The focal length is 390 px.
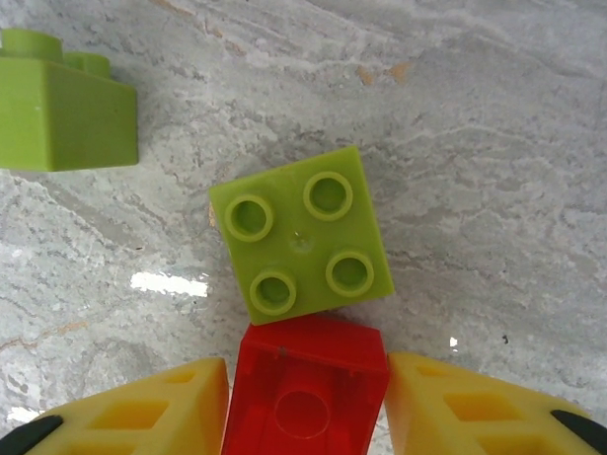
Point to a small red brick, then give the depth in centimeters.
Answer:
[305,365], 8.1 centimeters

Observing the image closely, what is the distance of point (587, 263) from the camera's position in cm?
9.3

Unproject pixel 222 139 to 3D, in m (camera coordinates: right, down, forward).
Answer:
(-0.020, -0.022, 0.095)

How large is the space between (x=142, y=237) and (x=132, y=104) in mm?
34

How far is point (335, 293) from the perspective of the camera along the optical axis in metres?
0.080

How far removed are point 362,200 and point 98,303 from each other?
0.081 m

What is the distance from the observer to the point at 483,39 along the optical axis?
0.086m

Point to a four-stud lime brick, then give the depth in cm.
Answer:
[300,236], 7.8 cm

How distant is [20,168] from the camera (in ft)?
0.224

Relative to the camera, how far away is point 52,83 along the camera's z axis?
67 mm

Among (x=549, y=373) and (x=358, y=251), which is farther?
(x=549, y=373)

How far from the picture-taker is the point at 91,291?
10.7 centimetres

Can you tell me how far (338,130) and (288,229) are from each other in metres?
0.030

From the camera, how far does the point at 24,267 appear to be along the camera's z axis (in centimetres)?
10.7

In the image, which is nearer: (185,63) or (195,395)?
(195,395)

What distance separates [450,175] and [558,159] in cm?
2.5

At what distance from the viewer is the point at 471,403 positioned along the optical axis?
0.234 ft

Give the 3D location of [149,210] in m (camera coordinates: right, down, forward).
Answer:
(-0.040, -0.004, 0.101)
